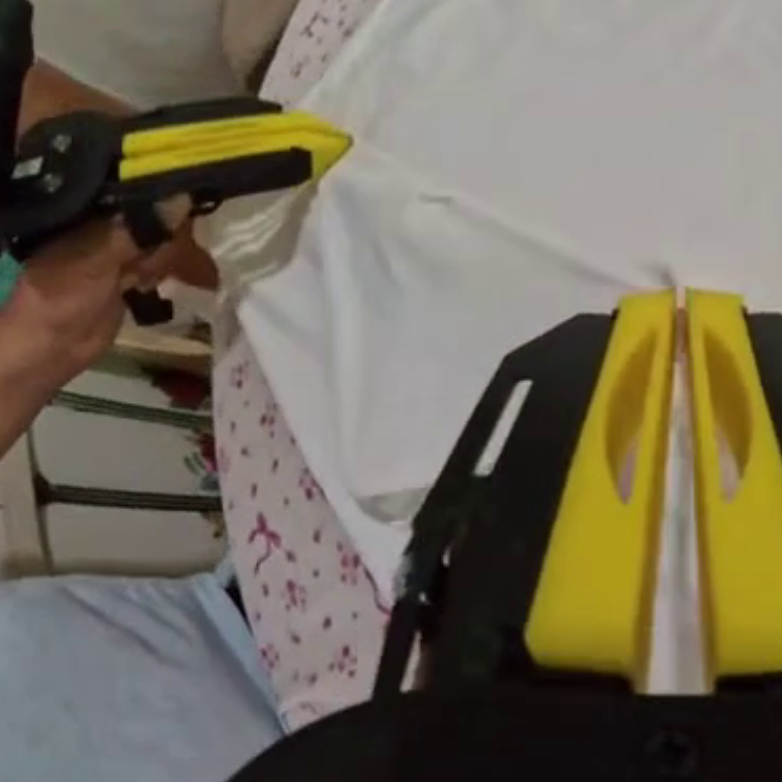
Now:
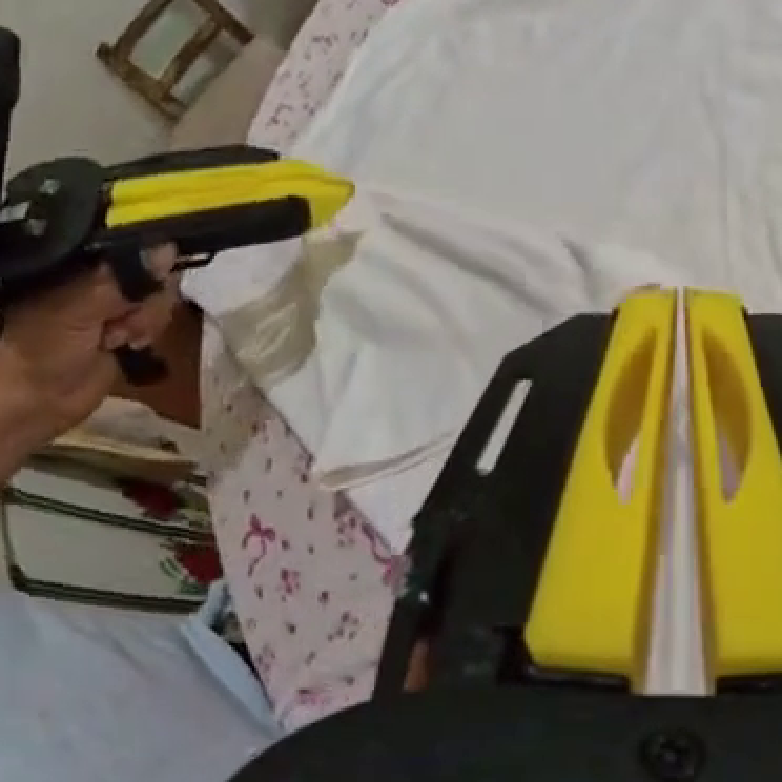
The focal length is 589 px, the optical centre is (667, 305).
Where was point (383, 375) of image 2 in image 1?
[395, 413]
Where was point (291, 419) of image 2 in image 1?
[295, 430]
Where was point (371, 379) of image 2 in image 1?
[382, 413]
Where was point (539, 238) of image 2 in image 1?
[585, 296]
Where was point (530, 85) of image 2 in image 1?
[600, 63]
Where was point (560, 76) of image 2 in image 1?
[639, 60]
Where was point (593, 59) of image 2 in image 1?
[684, 47]
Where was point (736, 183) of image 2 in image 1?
out of view
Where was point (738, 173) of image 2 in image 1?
out of view
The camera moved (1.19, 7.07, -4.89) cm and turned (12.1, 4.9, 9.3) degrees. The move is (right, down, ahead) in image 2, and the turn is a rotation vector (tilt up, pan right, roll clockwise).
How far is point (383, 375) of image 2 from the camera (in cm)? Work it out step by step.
Match in image 1: (395, 413)
Lens distortion: too large to triangulate
Depth by eye ≈ 23.4 cm
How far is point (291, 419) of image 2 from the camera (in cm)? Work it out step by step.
Match in image 1: (295, 430)
Lens distortion: too large to triangulate
Depth by eye ≈ 24.0 cm
